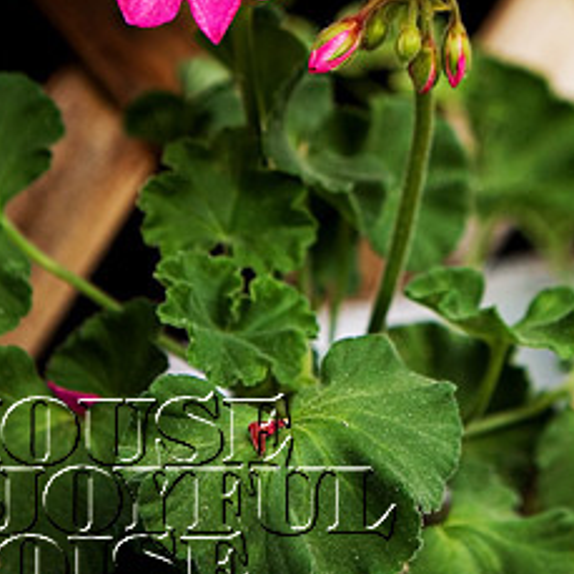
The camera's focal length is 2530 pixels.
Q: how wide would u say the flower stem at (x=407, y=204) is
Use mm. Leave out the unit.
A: 4
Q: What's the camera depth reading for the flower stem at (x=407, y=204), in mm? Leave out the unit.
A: 511
